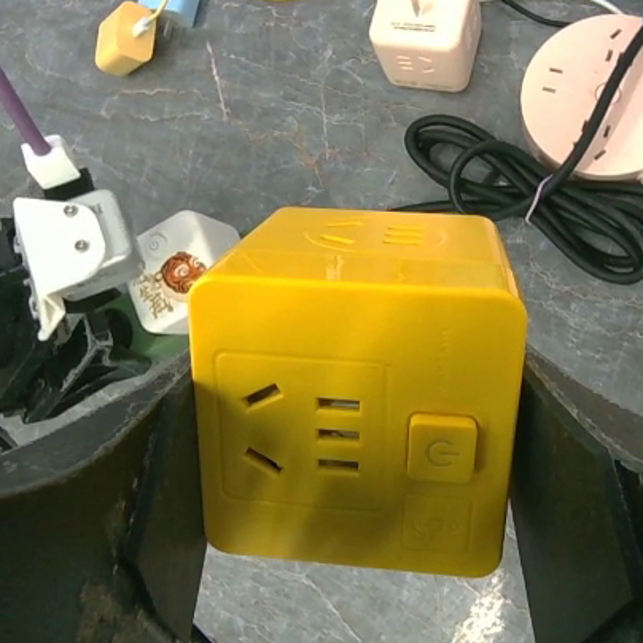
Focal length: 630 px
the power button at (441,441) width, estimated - 1.1 cm.
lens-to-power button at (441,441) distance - 10.7 cm.
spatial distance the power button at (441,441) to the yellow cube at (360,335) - 2.4 cm.
